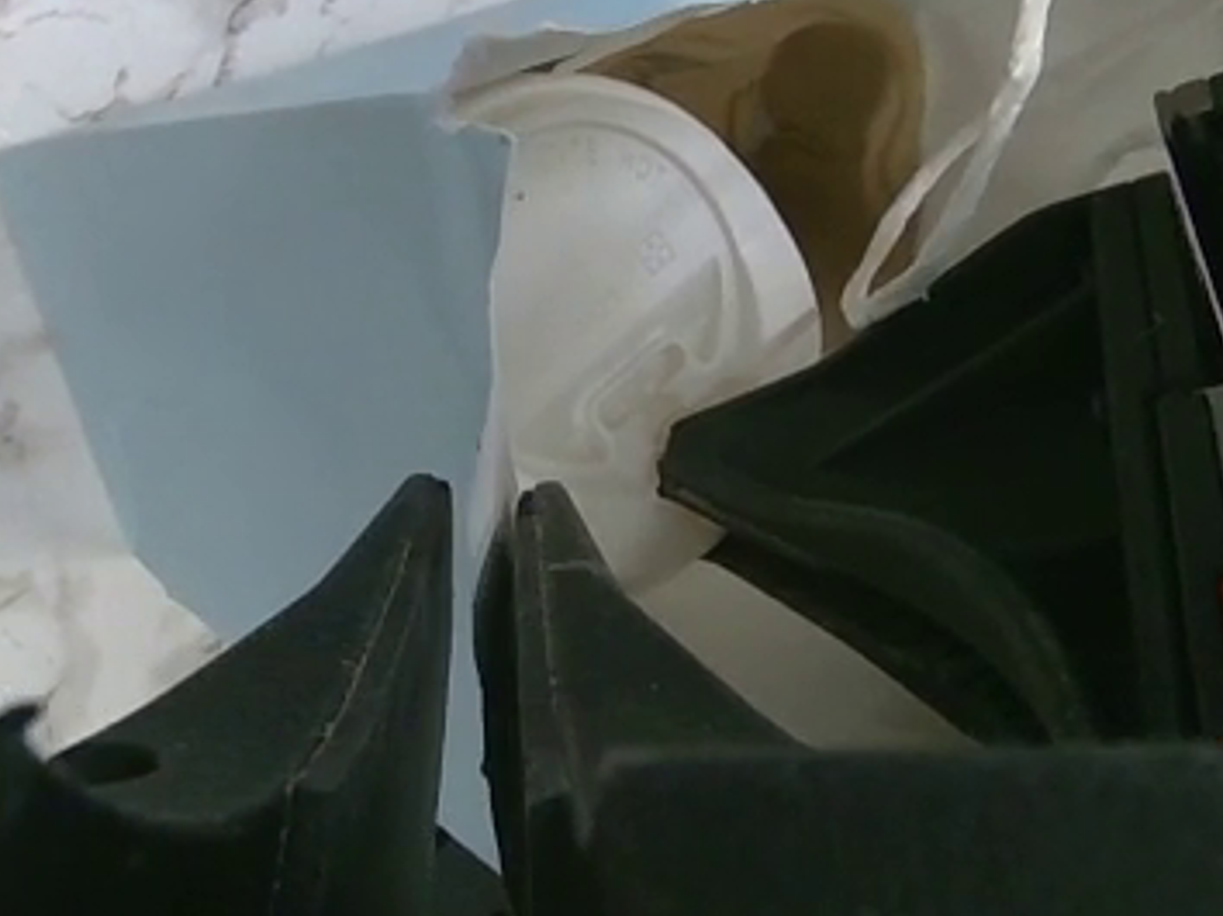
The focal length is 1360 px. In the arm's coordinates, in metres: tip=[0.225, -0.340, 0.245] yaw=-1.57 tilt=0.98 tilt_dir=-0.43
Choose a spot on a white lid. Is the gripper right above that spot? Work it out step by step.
White lid: at (651, 278)
Spot straight below the gripper: (47, 398)
Error right in the image ≈ 0.059 m
Error up in the image ≈ 0.027 m
Image right, in the arm's axes = (cos(yaw), sin(yaw)) = (cos(-1.57), sin(-1.57)) = (0.001, -1.000)
Image up, in the arm's axes = (-sin(yaw), cos(yaw)) = (1.000, 0.001)
Move = error right × image right + error up × image up = 0.059 × (0.001, -1.000) + 0.027 × (1.000, 0.001) = (0.027, -0.059) m
New position = tip + move = (0.225, -0.340) + (0.027, -0.059) = (0.252, -0.399) m
Distance to move = √(0.027² + (-0.059)²) = 0.065 m
Lined up (within 0.02 m)? 0.065 ≥ 0.02, so no
